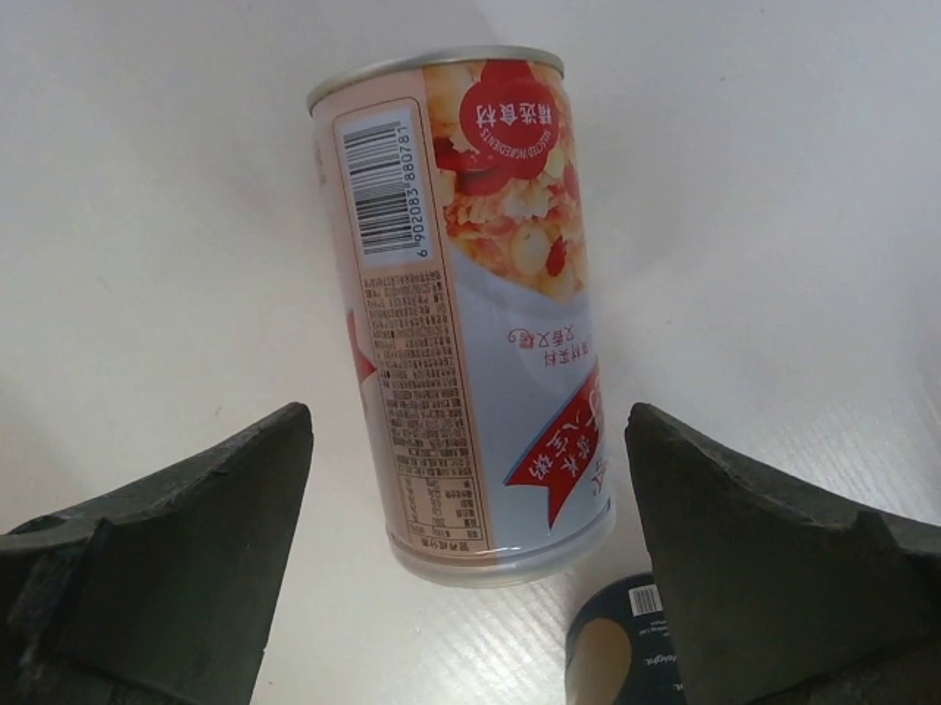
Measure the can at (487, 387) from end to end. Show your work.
Actual span ≈ 11.6 cm
Edge pixels: (429, 55), (522, 580)
Span in the image = √((522 − 429)² + (580 − 55)²) = 533 px
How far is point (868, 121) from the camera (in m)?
0.164
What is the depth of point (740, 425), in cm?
18.8
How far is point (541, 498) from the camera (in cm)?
13.3
